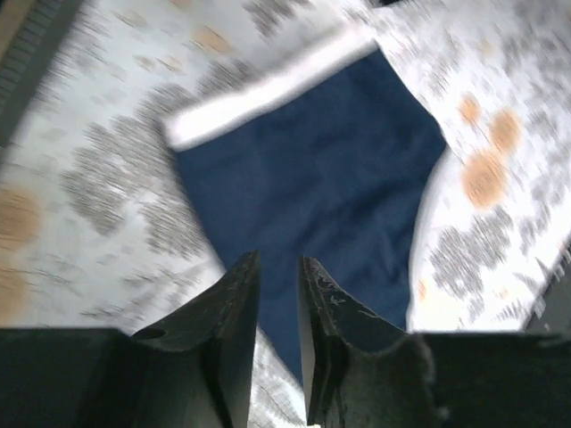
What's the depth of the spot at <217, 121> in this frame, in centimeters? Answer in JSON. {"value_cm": 22.0}
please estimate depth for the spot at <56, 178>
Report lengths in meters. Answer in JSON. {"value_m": 0.195}
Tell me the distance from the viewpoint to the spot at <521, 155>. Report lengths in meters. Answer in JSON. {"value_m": 0.302}
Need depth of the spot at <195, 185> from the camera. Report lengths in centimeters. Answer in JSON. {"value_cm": 21.5}
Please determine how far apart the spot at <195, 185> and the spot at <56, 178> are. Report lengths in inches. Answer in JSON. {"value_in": 2.8}
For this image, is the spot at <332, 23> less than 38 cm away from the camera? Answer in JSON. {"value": true}
